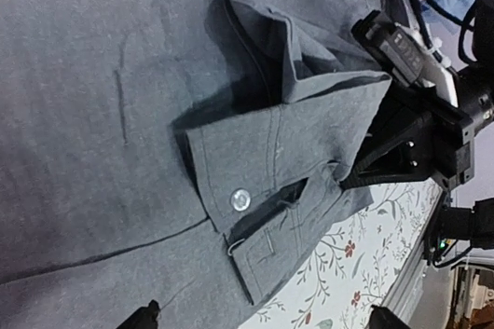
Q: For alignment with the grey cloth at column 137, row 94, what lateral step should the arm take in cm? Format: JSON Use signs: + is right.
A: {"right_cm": -5.5}
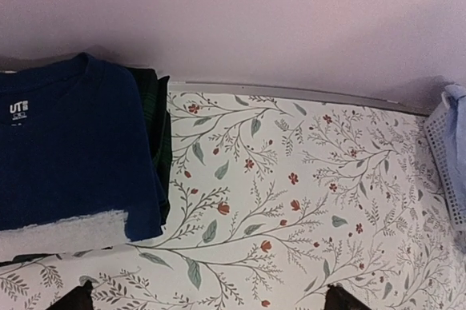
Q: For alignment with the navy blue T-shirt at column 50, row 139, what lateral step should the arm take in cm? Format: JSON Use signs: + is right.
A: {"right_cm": -14.5}
